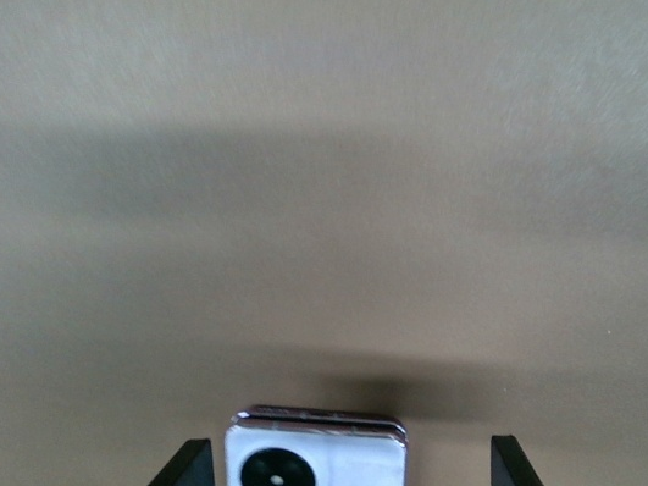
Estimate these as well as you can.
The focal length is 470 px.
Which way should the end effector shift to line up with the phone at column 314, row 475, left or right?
left
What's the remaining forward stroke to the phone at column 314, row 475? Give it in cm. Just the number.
2.0
